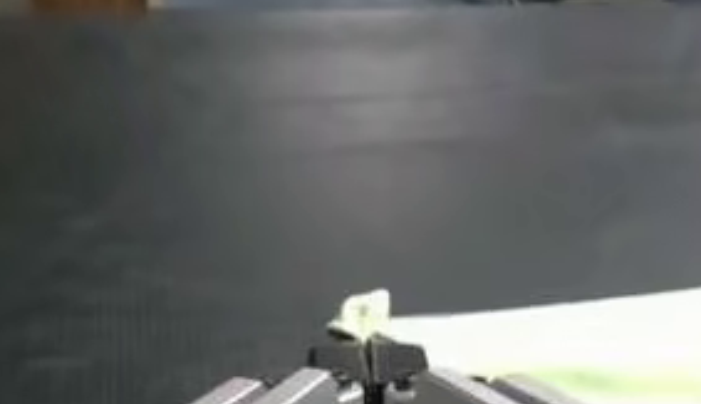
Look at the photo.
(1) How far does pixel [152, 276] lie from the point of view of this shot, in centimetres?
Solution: 25.6 cm from the camera.
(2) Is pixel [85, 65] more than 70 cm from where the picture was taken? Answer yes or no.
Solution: no
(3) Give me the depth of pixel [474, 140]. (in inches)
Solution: Close to 12.8 in.
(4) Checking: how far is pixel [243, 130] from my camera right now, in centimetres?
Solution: That's 31.9 cm.
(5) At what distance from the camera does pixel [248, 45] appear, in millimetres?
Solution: 369 mm or so.
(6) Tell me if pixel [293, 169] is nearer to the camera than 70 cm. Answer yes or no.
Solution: yes
